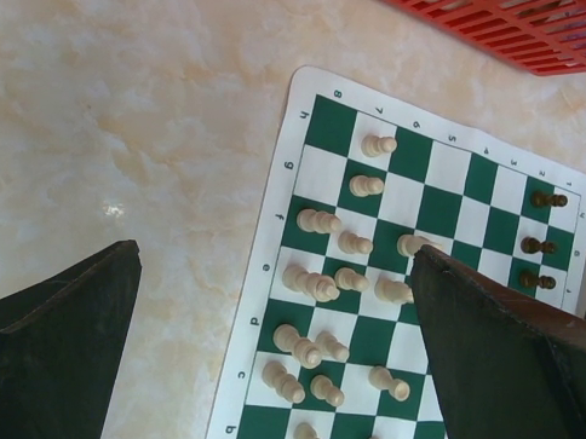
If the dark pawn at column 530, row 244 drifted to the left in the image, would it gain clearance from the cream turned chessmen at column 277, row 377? no
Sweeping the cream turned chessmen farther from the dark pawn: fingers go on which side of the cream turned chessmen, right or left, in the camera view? right
